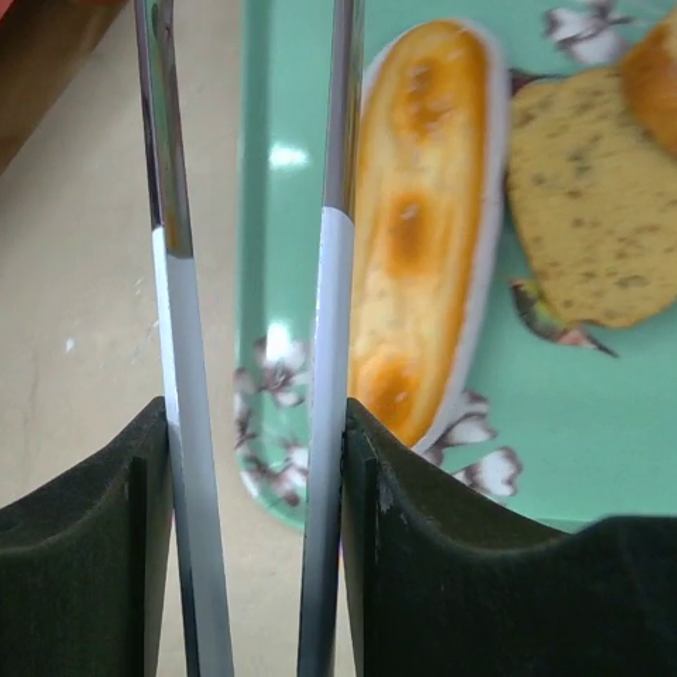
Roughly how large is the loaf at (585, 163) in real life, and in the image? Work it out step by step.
Actual size ≈ 11.0 cm
Edges: (543, 80), (662, 311)
Size in pixels = √((662 - 543)² + (311 - 80)²) = 260 px
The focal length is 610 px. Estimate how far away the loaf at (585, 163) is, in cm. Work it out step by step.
Distance = focal length × actual size / size in pixels = 610 × 11.0 / 260 = 25.8 cm
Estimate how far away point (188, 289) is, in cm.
13.3
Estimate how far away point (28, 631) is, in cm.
5.8
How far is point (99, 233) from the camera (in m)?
0.338
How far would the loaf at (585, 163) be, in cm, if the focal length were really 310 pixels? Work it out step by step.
Distance = focal length × actual size / size in pixels = 310 × 11.0 / 260 = 13.1 cm
